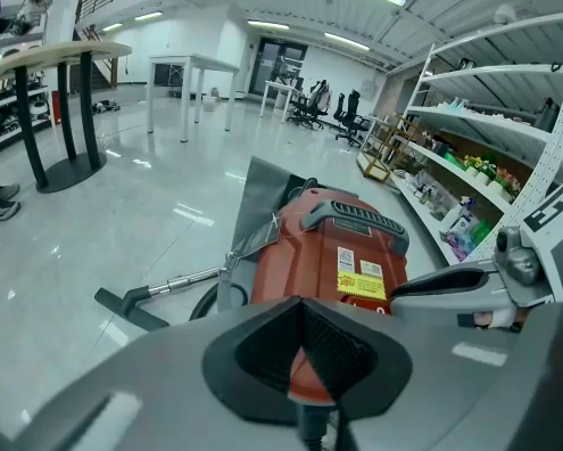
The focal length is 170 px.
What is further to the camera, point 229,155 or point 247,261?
point 229,155

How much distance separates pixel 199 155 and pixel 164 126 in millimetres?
997

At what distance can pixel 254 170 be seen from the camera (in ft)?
1.197

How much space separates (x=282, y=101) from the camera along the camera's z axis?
12.370 ft

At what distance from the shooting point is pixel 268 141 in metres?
1.960

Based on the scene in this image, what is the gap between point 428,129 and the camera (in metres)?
1.812

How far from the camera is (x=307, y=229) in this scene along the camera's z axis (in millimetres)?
194

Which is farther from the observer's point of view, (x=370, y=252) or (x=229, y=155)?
(x=229, y=155)

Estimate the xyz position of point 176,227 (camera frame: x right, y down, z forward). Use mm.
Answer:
(-455, 11, 693)

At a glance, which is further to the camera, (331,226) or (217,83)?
(217,83)

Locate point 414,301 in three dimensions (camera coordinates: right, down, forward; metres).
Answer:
(0.108, 0.065, 0.112)

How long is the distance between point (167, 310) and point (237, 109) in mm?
4144

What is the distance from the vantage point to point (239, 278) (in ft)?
0.723

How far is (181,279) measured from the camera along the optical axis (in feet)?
1.605

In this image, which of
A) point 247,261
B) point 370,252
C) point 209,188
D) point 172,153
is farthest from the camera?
point 172,153

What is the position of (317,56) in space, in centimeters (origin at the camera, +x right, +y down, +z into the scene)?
(100.0, -510.7, 374.2)

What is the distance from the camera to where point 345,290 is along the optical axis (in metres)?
0.157

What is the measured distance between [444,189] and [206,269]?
2.336 m

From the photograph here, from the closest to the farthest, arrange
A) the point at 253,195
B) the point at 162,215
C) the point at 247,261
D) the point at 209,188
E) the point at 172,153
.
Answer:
the point at 247,261
the point at 253,195
the point at 162,215
the point at 209,188
the point at 172,153

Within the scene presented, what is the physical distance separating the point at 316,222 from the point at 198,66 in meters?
2.190

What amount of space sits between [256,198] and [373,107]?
249.54 inches

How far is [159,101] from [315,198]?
4.697 meters

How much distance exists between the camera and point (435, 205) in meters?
1.194
